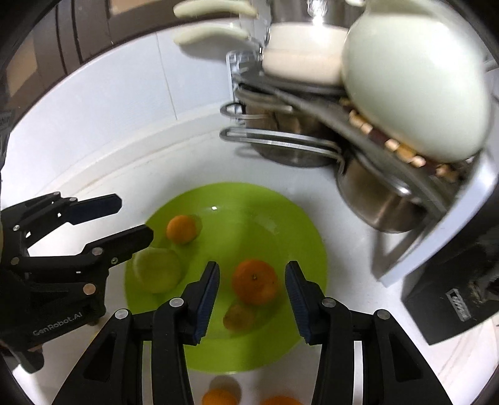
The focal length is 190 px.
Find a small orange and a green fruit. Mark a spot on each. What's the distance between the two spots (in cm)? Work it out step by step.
Small orange: at (255, 284), depth: about 15.3 cm
Green fruit: at (158, 272), depth: about 15.6 cm
Difference in the image plane: about 8.9 cm
Depth difference = 15.6 - 15.3 = 0.3 cm
Straight-line distance = sqrt(difference in the image plane^2 + depth difference^2) = sqrt(8.9^2 + 0.3^2) = 8.9 cm
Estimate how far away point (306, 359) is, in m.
0.14
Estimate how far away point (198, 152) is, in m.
0.34
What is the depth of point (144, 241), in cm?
12.1
